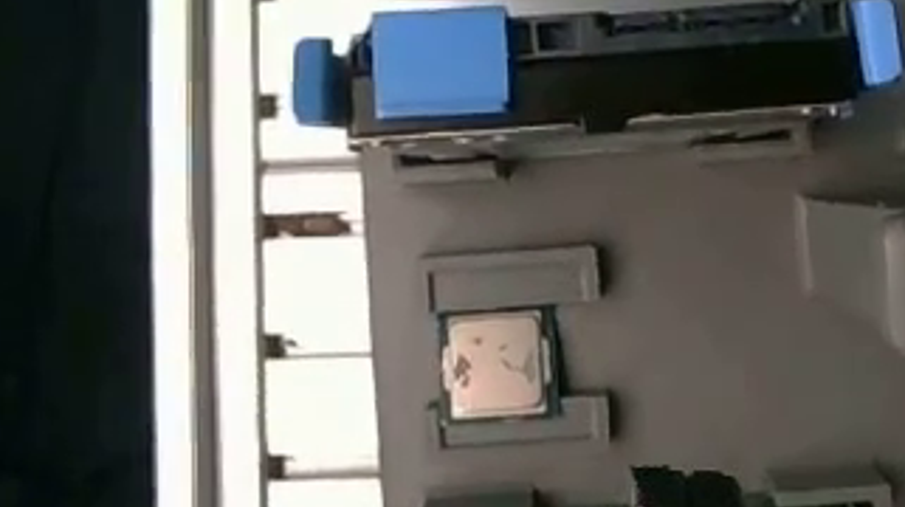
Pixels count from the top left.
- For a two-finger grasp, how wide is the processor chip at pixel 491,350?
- 0.035 m
